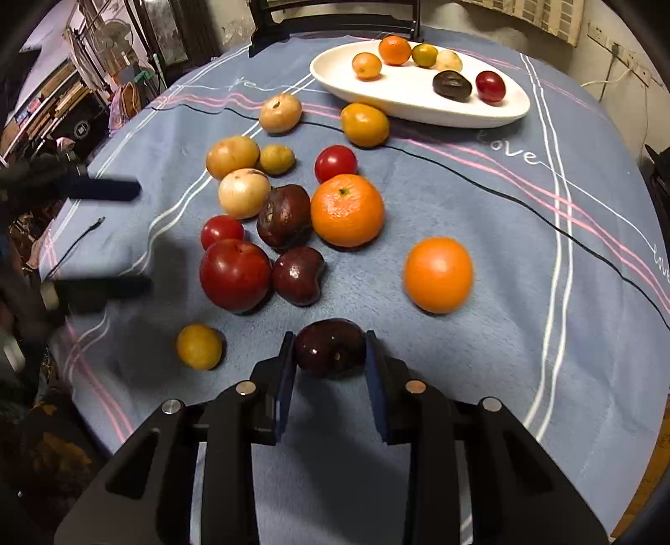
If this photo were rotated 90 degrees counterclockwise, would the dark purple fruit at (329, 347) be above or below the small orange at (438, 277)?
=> Below.
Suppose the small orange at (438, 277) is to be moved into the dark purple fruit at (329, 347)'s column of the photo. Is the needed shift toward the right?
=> No.
